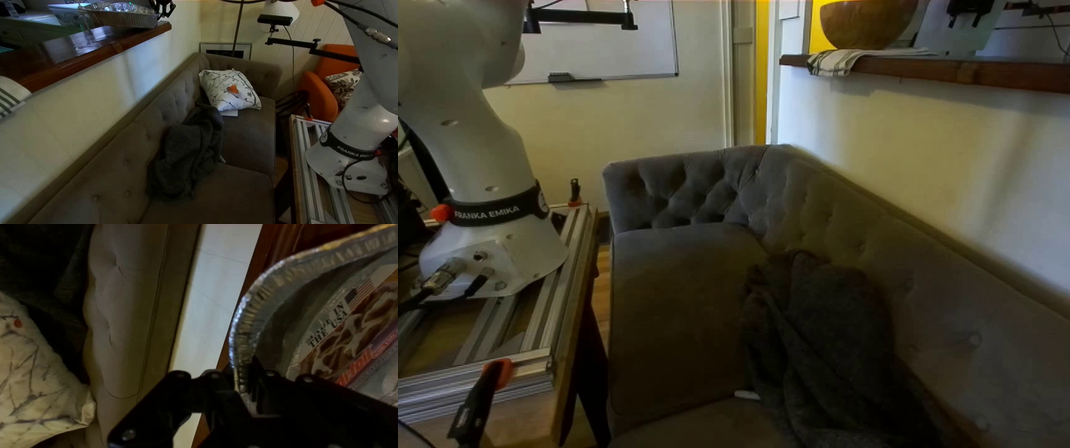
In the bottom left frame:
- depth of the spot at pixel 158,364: 63.2 cm
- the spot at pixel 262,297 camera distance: 12.1 cm
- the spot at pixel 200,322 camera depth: 49.4 cm
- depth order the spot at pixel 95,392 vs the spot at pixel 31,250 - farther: the spot at pixel 95,392
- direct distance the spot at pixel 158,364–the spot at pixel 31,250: 42.7 cm
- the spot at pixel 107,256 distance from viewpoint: 55.0 cm
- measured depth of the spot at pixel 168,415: 9.5 cm
